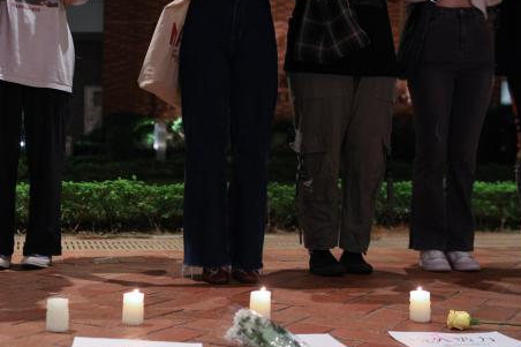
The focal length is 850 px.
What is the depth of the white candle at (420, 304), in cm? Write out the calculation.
Edges: (420, 286), (419, 323)
Real size ≈ 12.5 cm
Size in pixels = √((420 - 419)² + (323 - 286)²) = 37 px
Depth = focal length × real size / size in pixels = 850 × 12.5 / 37 = 287.2 cm
